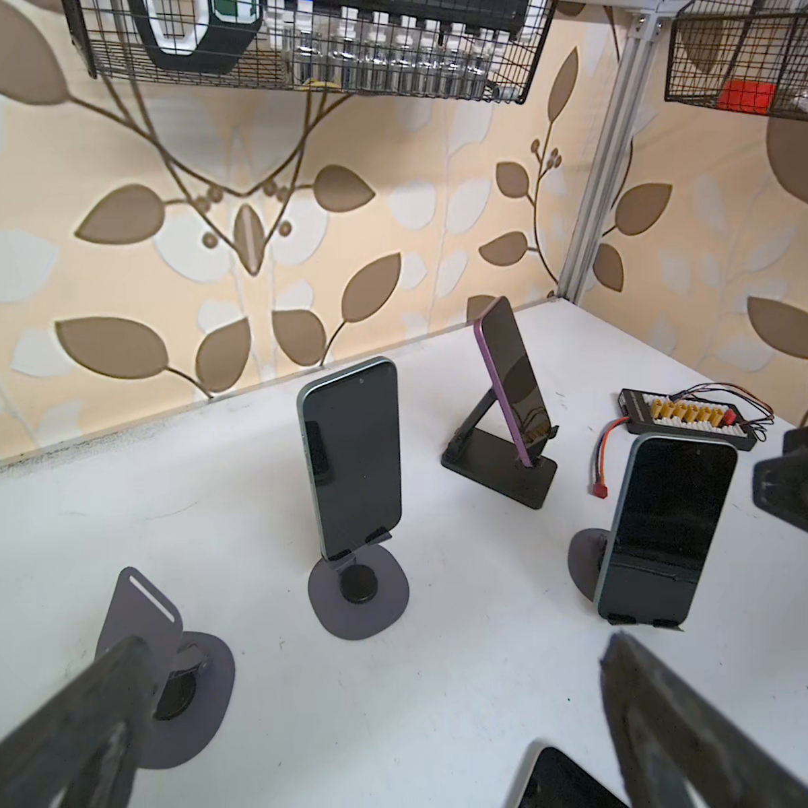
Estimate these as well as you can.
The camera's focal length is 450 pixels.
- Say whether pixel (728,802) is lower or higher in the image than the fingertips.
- lower
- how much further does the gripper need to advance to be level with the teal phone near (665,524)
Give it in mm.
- 196 millimetres
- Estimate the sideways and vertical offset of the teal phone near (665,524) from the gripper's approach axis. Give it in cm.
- 21.4 centimetres right / 13.7 centimetres down
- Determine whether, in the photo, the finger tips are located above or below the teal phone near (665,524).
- below
